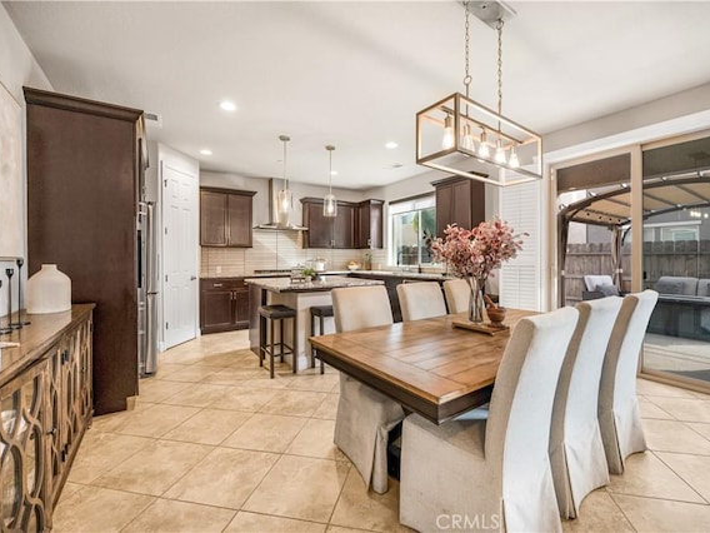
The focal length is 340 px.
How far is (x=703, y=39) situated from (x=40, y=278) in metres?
4.65

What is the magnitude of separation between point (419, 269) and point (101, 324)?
470 centimetres

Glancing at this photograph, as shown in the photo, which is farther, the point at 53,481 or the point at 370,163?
the point at 370,163

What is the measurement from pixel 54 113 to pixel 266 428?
2.69 m

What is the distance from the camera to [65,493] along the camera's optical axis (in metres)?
1.85

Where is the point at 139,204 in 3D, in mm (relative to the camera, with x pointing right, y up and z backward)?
(-1837, 530, -3018)

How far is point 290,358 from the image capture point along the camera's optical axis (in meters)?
4.03

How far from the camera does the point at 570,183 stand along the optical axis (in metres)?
3.93

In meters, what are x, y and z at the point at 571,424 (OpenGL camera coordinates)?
(1.07, -0.78, -1.63)

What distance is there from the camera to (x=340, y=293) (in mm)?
2342

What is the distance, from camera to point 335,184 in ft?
22.8

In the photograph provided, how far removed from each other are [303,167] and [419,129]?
3.89 meters

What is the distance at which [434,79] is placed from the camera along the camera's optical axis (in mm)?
2817

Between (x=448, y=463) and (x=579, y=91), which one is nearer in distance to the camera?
(x=448, y=463)

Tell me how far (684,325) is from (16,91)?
5820 millimetres

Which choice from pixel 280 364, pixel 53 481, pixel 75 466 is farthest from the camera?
pixel 280 364

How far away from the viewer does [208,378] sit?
3.55m

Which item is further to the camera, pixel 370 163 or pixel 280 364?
pixel 370 163

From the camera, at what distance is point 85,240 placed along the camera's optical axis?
2615 millimetres

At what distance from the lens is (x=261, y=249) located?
656cm

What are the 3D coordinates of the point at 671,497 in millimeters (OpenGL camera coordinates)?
(1618, -1176, -1653)

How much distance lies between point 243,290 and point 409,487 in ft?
15.7

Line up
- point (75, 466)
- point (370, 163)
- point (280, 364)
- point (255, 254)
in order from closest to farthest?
point (75, 466), point (280, 364), point (370, 163), point (255, 254)
